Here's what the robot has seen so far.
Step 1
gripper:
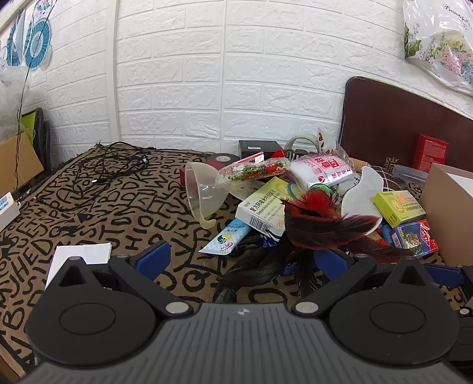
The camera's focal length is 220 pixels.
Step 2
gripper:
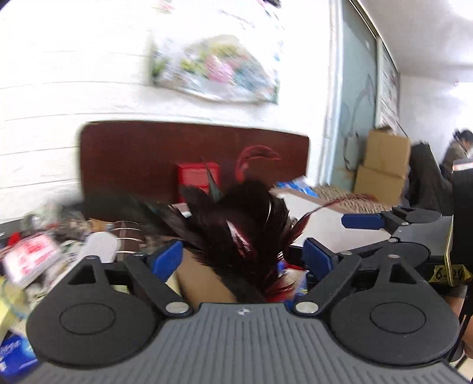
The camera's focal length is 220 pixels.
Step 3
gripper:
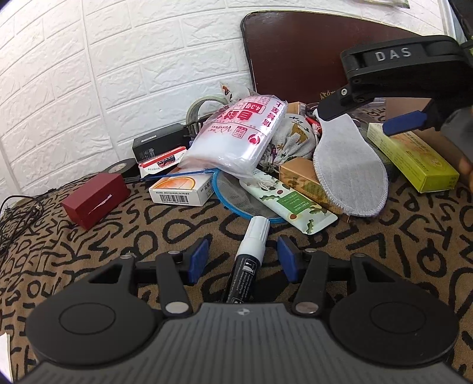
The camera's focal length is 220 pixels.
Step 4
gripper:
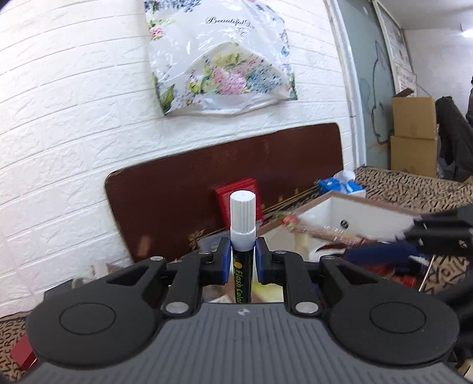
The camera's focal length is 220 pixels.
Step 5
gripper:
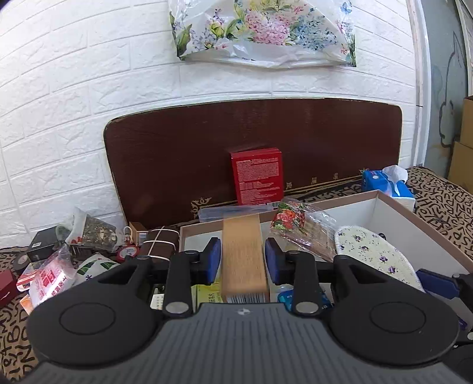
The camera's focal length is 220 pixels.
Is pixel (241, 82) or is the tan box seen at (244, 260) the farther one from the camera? Pixel (241, 82)
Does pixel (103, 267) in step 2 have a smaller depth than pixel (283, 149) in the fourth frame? Yep
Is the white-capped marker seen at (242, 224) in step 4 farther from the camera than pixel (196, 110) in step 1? Nope
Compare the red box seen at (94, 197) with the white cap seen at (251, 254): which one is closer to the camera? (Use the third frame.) The white cap
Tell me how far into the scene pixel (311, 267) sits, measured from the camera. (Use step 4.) 8.9 cm
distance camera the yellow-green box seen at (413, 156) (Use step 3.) 16.5 cm
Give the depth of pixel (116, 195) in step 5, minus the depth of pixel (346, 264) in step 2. 31.0 cm
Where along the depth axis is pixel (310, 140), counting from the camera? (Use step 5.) 46.4 cm
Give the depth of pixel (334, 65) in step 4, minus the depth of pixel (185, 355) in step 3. 73.6 cm
